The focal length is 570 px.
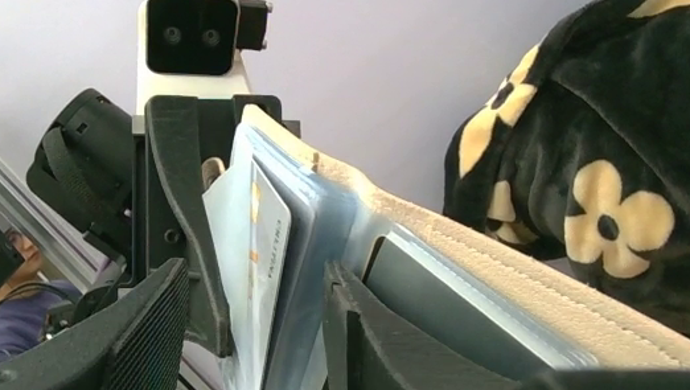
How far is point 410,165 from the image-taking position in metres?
0.654

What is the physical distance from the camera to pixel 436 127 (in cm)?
63.9

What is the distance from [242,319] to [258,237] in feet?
0.095

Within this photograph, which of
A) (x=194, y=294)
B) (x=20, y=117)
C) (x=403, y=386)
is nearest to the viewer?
(x=403, y=386)

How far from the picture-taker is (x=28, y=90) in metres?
0.624

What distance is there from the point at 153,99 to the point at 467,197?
0.395 metres

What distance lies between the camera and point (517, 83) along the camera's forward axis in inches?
20.53

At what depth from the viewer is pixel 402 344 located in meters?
0.093

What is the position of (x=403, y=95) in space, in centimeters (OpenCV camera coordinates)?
(6.2, -10.7, 62.8)

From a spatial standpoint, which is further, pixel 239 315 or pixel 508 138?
pixel 508 138

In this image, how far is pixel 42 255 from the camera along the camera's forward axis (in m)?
0.663

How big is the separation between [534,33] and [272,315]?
1.762ft

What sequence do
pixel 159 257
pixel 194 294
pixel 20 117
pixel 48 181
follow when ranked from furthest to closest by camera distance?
pixel 20 117 → pixel 48 181 → pixel 159 257 → pixel 194 294

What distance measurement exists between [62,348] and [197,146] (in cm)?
15.6

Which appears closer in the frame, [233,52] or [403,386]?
[403,386]

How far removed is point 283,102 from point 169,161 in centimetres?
41.8

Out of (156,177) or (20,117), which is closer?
(156,177)

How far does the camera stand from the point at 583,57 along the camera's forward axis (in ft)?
1.640

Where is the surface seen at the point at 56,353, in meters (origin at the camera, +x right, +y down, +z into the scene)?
(-0.044, 0.024, 0.081)

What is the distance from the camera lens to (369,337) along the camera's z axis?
0.096 meters

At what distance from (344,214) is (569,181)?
0.406 m

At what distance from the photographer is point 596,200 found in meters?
0.492

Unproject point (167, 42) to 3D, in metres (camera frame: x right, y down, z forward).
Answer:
(-0.081, -0.069, 0.252)
